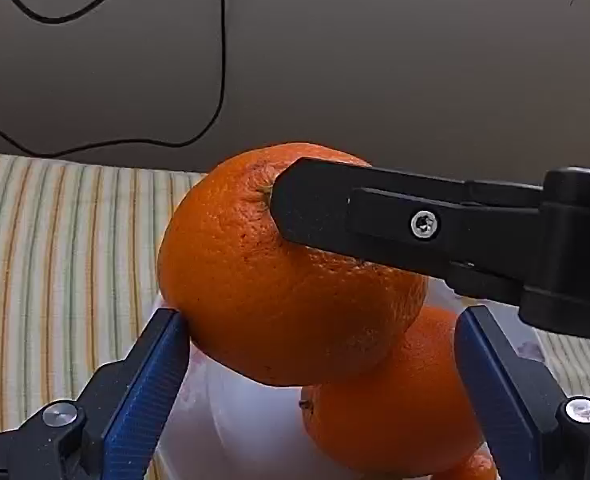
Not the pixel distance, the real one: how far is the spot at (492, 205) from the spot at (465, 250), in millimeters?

roughly 9 mm

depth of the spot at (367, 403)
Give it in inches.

roughly 5.7 in

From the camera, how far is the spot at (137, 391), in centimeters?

roughly 8.8 cm

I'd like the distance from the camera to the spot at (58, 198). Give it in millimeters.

roughly 217 mm

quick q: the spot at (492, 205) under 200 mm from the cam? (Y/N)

Y

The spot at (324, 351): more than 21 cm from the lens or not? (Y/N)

N

